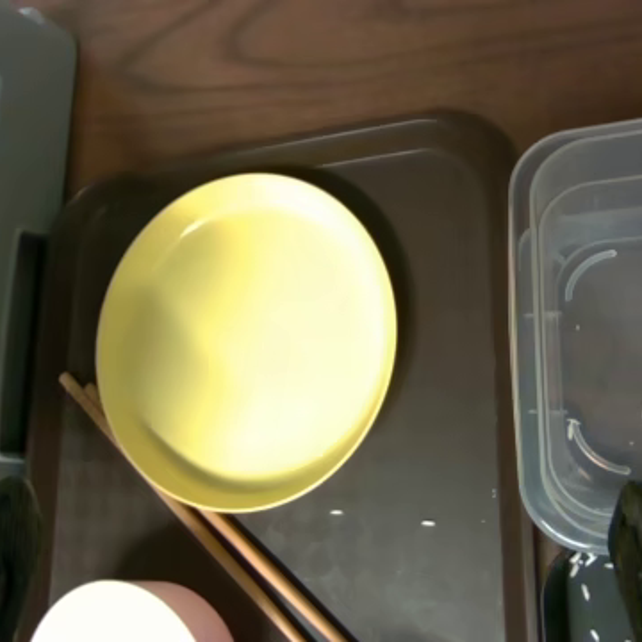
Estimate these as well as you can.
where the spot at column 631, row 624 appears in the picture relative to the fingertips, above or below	Below.
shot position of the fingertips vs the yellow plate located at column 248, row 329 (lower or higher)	Lower.
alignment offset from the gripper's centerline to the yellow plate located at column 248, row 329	Left: 41 millimeters, down: 73 millimeters.
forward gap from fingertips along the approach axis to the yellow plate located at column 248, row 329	230 millimeters.
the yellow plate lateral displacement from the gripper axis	Left: 41 millimeters.
